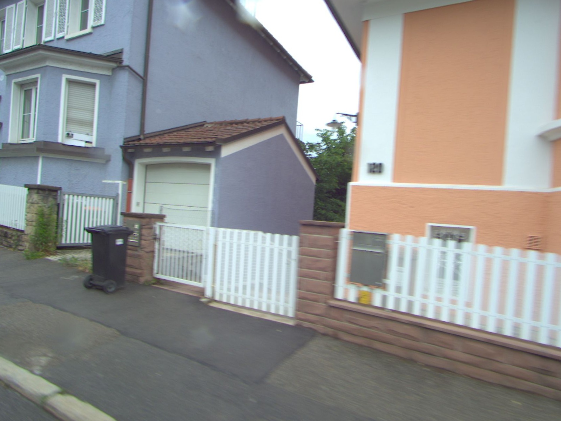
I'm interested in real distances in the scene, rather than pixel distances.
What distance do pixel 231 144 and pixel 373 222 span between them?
148 inches

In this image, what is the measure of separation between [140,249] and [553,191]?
5.97 m

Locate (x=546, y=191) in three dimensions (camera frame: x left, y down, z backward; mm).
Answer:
(-3573, -249, -4756)

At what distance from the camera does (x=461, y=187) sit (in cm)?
521

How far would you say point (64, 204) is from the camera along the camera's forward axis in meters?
7.35

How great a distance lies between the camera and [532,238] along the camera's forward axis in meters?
4.78

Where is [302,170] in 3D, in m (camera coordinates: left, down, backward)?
(-0.72, -1.25, -11.38)

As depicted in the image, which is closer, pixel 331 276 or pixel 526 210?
pixel 331 276

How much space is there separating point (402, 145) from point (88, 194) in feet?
22.3

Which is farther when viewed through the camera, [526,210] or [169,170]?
[169,170]

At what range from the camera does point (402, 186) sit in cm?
558

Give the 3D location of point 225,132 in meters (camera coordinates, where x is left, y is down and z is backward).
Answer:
(1.42, -1.92, -8.91)

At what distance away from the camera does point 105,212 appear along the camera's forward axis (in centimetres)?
826

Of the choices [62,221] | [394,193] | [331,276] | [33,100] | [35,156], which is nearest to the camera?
[331,276]

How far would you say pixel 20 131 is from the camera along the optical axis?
949 cm

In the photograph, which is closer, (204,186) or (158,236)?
(158,236)

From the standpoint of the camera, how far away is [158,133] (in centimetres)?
960

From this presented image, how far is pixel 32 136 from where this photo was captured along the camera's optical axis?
9.20m

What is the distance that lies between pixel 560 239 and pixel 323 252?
306 cm

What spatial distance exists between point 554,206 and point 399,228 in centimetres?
196

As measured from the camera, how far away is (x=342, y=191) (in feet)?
70.4

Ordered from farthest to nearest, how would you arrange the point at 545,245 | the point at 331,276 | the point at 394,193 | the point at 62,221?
the point at 62,221
the point at 394,193
the point at 545,245
the point at 331,276

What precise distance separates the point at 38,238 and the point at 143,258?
10.1 feet
